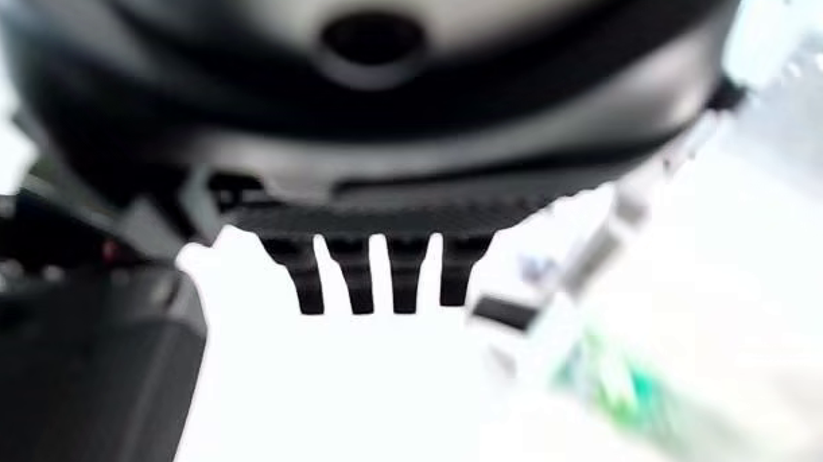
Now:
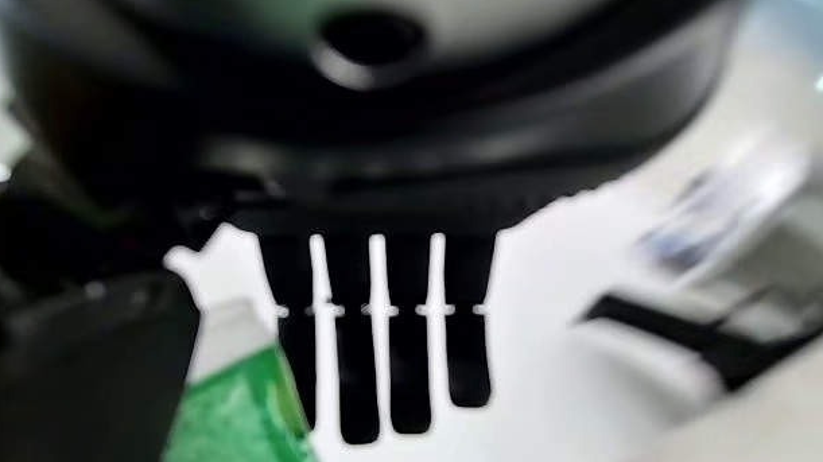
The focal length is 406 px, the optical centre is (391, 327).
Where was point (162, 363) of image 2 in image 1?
on the gripper
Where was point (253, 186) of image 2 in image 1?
on the gripper
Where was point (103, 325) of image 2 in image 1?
on the gripper
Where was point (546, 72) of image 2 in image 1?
on the gripper
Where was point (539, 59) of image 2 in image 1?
on the gripper
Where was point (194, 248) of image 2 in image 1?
on the gripper
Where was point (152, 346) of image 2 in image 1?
on the gripper
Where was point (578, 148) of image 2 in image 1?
on the gripper
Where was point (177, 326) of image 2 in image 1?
on the gripper
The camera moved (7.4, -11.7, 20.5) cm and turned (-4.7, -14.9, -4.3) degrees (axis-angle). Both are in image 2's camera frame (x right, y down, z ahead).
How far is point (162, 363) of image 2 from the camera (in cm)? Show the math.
Match in image 1: it moves with the camera, so can't triangulate
Depth by eye ≈ 6.6 cm
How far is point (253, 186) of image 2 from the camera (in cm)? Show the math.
Match in image 1: it moves with the camera, so can't triangulate
Depth by eye ≈ 6.2 cm
